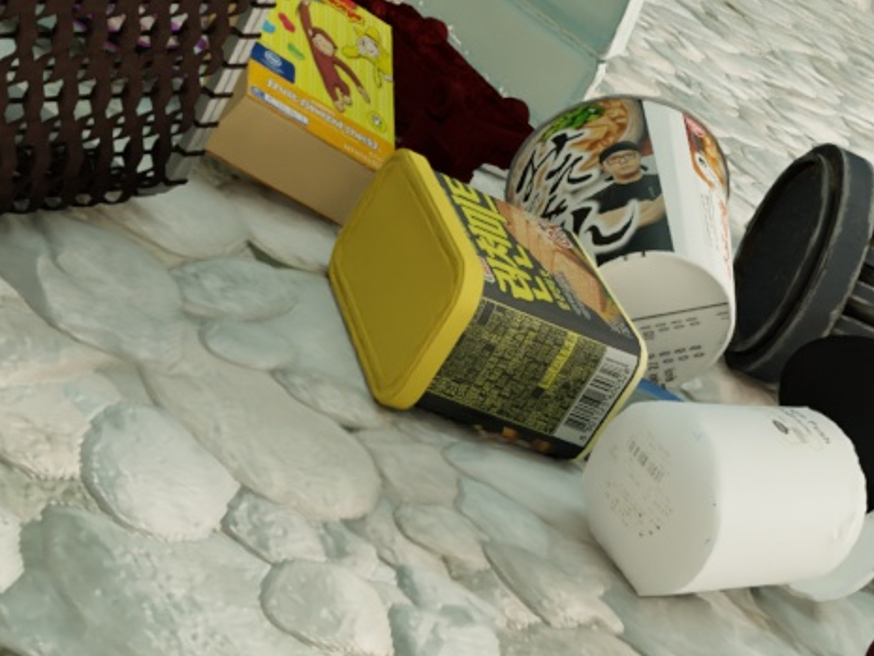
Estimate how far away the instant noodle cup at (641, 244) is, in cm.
88.6
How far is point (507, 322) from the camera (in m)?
0.734
